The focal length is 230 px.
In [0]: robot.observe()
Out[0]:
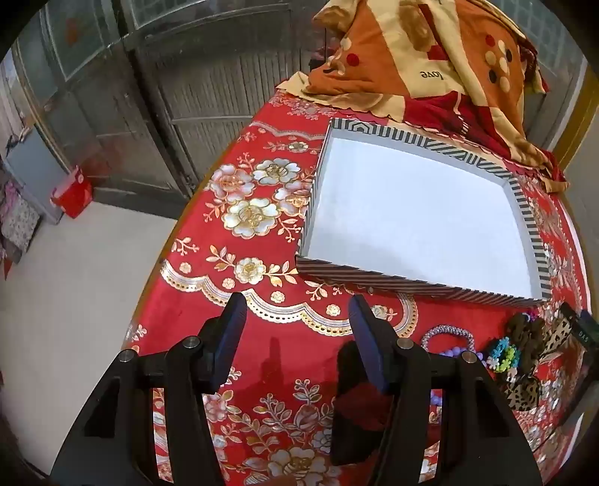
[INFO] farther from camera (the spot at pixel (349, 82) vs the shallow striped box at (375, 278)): The spot at pixel (349, 82).
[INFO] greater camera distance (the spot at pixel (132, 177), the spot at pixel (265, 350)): The spot at pixel (132, 177).
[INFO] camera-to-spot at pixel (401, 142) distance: 294 mm.
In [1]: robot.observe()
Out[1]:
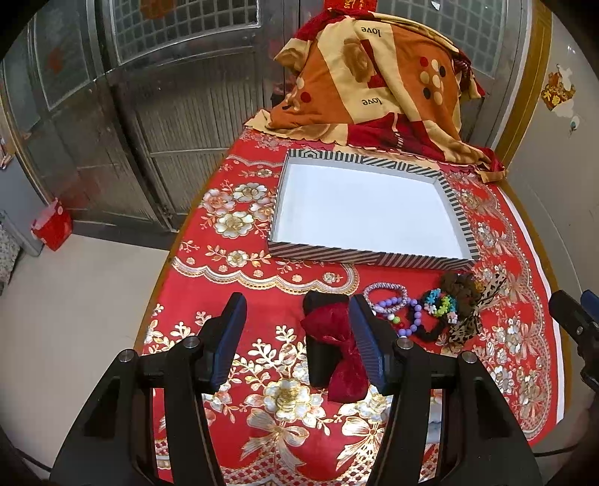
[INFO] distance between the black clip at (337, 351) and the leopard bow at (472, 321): 186 mm.
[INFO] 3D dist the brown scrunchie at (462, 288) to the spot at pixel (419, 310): 82 mm.
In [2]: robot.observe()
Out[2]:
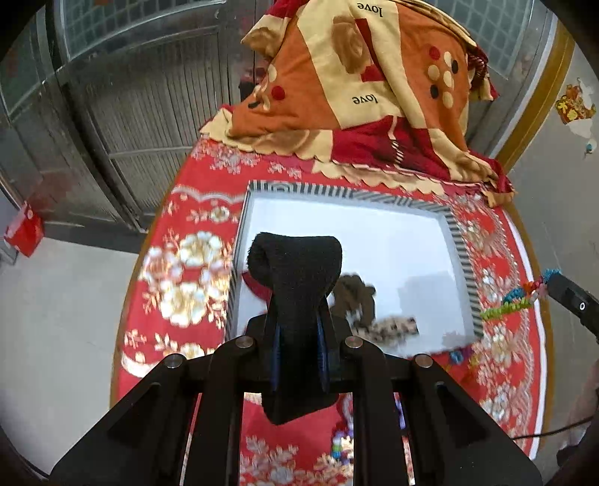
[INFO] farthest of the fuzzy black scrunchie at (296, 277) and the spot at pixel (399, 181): The spot at pixel (399, 181).
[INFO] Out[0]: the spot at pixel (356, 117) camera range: 361 mm.
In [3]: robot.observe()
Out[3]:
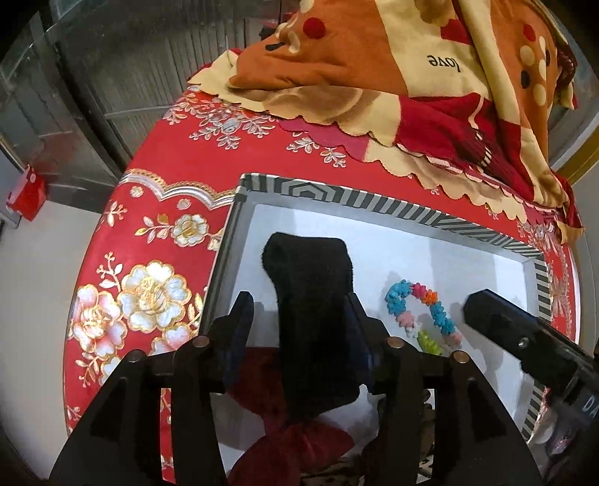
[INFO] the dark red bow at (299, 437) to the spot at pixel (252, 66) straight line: 352 mm.
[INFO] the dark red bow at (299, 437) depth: 101 mm.
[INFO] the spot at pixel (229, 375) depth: 71 mm.
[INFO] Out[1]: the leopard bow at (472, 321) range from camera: 222 mm.
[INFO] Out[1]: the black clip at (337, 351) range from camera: 216 mm.
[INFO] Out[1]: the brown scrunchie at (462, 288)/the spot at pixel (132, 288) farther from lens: The spot at pixel (132, 288).
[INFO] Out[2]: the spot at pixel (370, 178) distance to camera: 386 mm.
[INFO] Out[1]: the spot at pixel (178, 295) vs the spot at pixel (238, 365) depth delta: 40 mm.
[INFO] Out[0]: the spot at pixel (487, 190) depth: 270 mm.
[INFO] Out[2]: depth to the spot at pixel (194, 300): 255 mm.
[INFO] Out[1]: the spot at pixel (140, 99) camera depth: 676 mm.
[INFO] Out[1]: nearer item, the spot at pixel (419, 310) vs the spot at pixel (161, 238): The spot at pixel (419, 310).
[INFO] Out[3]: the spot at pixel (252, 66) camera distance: 215 mm.
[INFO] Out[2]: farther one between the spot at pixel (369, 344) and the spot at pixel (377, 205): The spot at pixel (377, 205).
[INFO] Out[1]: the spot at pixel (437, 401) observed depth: 195 mm.
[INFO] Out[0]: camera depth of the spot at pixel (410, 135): 279 mm.
